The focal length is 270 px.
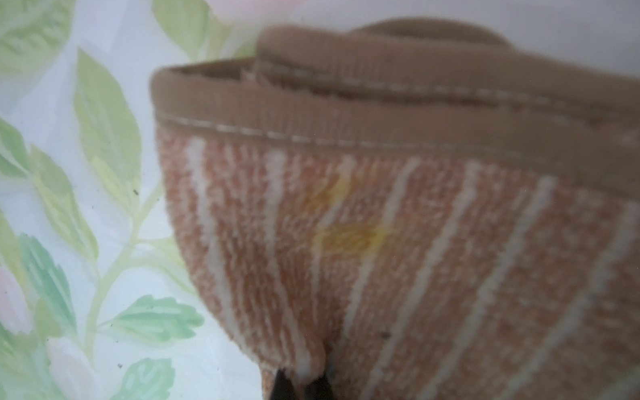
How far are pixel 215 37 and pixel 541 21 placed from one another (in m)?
0.082

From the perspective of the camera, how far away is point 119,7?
80 millimetres

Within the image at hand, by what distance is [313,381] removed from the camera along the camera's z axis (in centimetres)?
7.5

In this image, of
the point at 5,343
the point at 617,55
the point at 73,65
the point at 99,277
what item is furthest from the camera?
the point at 5,343

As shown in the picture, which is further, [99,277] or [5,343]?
[5,343]

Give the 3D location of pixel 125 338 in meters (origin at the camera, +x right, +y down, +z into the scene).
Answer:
(-0.093, 0.061, 0.120)

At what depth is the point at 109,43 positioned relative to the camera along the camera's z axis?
0.274ft

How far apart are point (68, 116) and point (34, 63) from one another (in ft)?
0.064

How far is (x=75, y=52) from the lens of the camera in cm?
8.6

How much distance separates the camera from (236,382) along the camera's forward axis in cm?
11.7

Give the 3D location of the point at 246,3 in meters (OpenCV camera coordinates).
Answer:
(-0.021, -0.051, 0.075)

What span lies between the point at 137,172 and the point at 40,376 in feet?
0.465

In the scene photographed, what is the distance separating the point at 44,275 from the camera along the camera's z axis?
0.116m

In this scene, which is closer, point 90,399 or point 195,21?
point 195,21

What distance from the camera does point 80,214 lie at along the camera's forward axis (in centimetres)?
10.4

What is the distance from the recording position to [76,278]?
0.372 feet

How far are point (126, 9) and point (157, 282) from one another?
0.092 metres

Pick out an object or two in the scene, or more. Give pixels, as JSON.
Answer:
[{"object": "brown striped towel", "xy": [442, 252]}]
